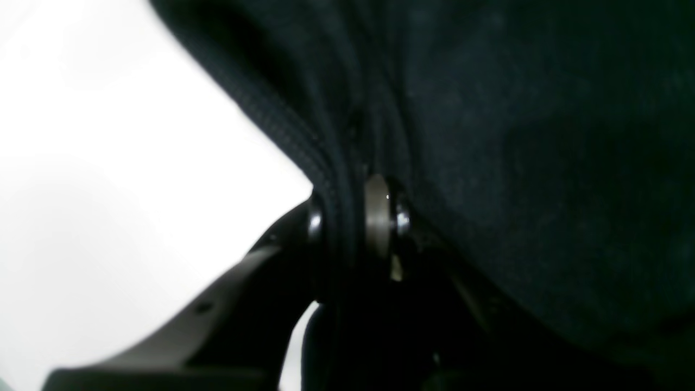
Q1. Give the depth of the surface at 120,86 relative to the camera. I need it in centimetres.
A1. 16.7 cm

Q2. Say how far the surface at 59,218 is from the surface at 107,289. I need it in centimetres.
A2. 6.6 cm

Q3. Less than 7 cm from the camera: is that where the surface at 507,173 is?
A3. no

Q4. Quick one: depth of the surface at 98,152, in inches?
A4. 7.4 in

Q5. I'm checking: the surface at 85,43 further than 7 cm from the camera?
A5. yes

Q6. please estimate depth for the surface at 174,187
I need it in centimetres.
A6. 17.2 cm

